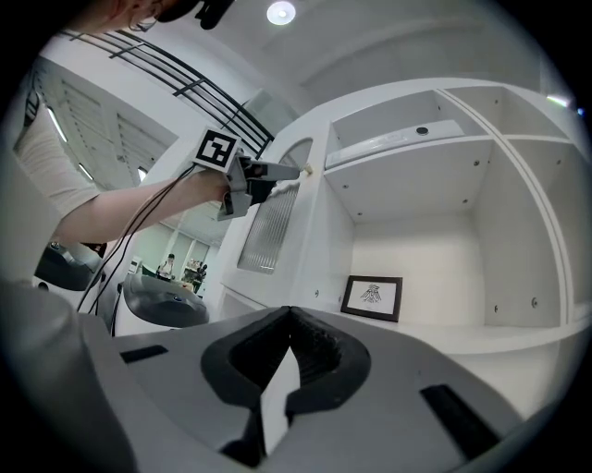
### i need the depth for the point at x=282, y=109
261.4cm.

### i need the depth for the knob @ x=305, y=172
35.5cm.

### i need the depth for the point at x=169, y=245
476.6cm.

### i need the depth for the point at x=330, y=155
33.3cm.

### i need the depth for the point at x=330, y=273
31.3cm.

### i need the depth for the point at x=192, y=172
19.5cm.

